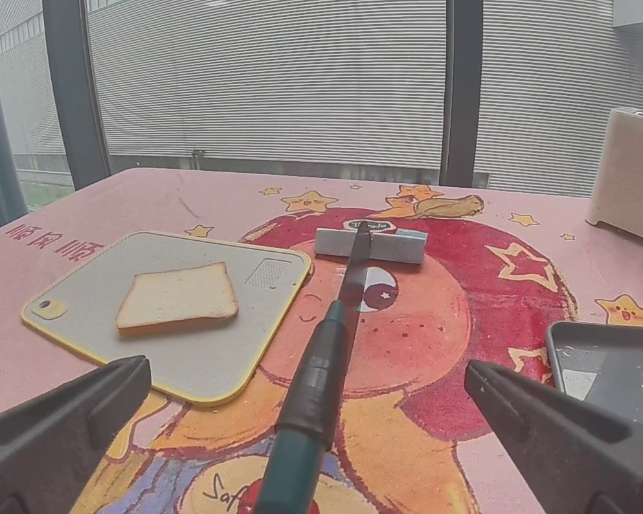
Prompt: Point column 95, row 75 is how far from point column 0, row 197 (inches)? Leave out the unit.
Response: 37.1

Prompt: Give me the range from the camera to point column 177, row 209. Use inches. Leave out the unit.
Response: 19.1

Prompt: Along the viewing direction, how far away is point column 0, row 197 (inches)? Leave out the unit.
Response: 53.1

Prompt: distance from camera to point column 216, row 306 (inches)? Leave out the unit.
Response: 10.7

